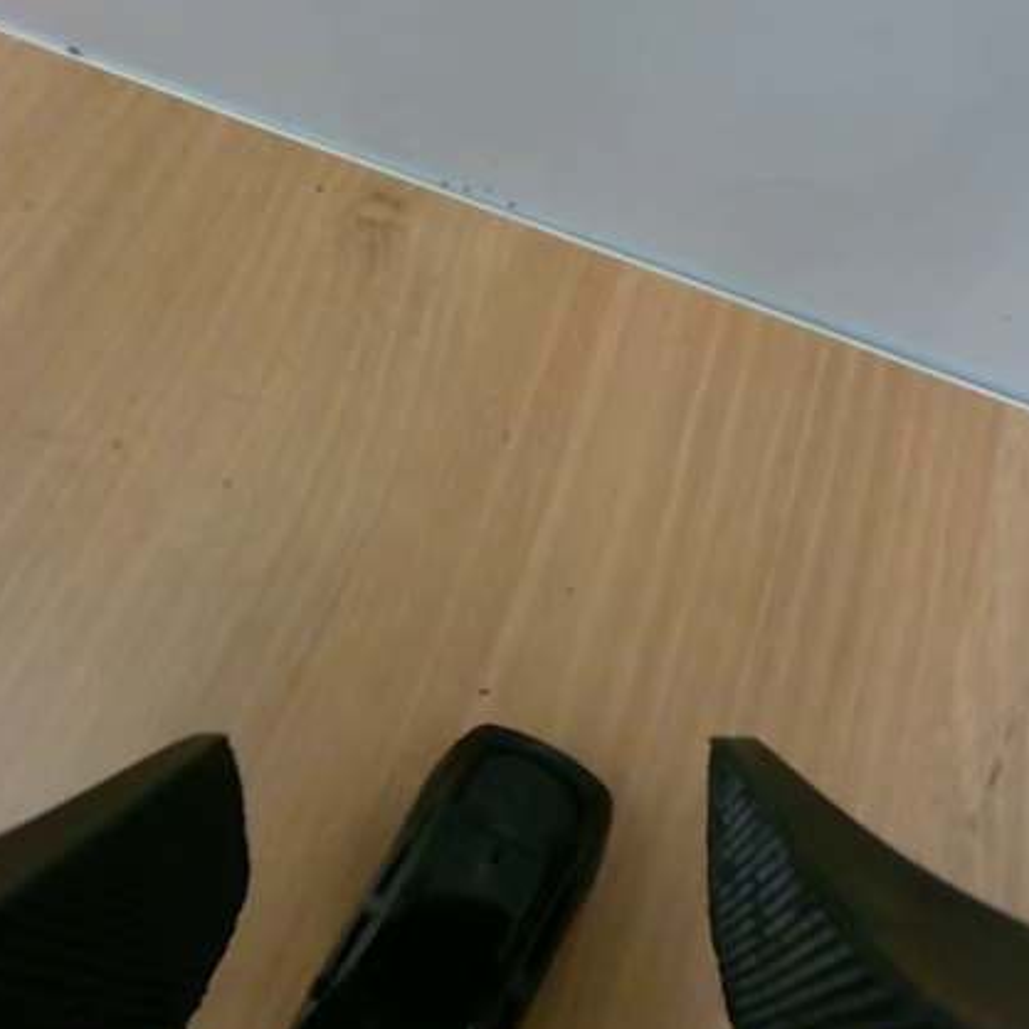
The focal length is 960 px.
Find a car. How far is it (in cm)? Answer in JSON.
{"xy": [450, 911], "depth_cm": 12.6}
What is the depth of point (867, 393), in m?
0.19
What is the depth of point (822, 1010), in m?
0.08
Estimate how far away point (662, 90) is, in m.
0.18
